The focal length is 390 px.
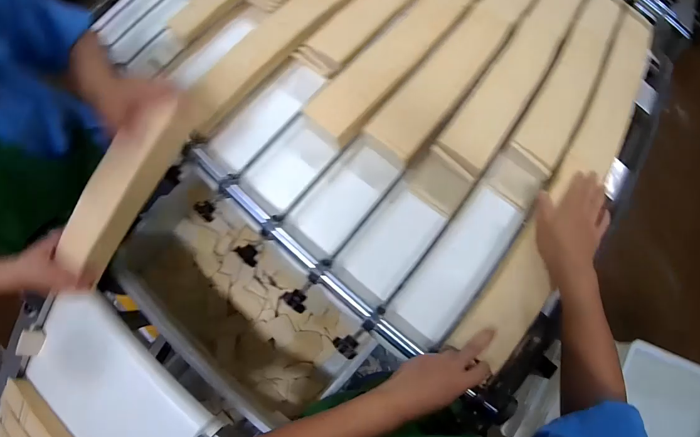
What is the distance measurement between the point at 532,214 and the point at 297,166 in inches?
14.02

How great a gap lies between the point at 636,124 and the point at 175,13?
998 millimetres

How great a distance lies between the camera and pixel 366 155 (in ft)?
1.897

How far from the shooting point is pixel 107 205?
0.456 meters

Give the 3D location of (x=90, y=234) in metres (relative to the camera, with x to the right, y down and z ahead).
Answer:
(-0.372, 0.032, 0.464)

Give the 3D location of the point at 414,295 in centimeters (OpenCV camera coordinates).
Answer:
(8.8, 10.7, 51.8)

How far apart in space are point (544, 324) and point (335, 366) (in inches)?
23.90

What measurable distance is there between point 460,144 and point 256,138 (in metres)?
0.319

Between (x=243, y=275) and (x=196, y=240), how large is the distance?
0.531 ft

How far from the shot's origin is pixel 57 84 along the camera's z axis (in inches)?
18.52

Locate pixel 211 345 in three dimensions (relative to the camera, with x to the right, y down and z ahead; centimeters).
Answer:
(-36.7, 34.9, 95.3)

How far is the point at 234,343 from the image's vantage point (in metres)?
0.923

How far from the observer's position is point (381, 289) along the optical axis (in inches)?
21.03

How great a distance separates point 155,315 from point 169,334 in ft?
0.225

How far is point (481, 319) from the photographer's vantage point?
0.469 metres

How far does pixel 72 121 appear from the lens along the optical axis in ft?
1.725

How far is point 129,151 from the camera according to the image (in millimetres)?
452

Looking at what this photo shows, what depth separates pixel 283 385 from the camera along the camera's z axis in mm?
931
